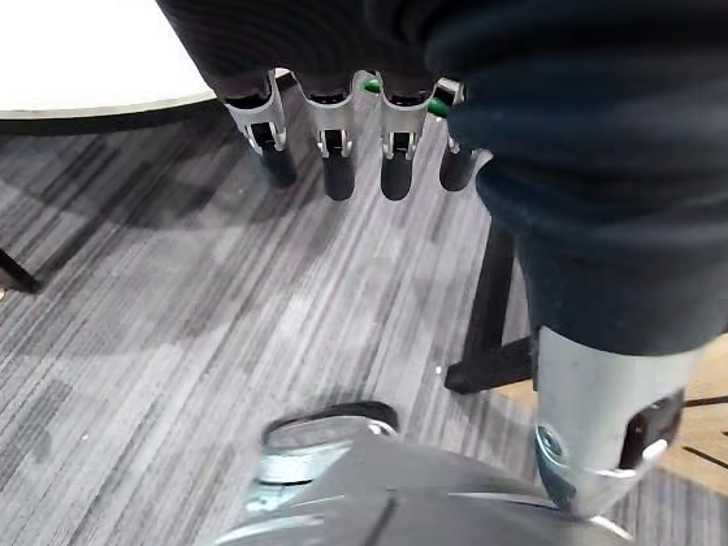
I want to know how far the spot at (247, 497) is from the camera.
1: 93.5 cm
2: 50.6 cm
2
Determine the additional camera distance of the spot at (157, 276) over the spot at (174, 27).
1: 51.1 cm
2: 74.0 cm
1
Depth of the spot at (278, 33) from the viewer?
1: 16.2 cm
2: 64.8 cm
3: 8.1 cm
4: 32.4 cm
3
